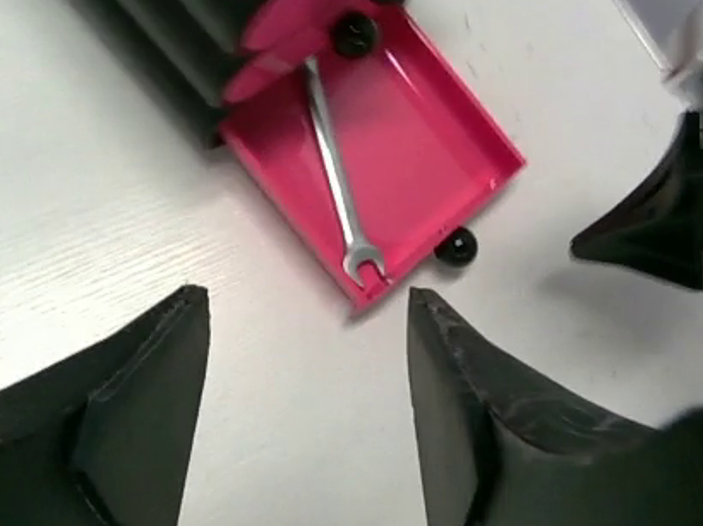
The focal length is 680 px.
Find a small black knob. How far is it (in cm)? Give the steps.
Position in the image: (355, 33)
Opposite edges: (338, 53), (370, 20)
Apparent size = sqrt((370 - 338)^2 + (53 - 20)^2) = 46 px
Real size: about 2.8 cm
Distance from the camera = focal length * real size / apparent size = 680 * 2.8 / 46 = 41.4 cm
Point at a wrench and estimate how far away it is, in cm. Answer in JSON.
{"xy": [360, 252], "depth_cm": 45.6}
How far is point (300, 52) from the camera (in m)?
0.403
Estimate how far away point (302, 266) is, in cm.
45.7
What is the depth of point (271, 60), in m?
0.379
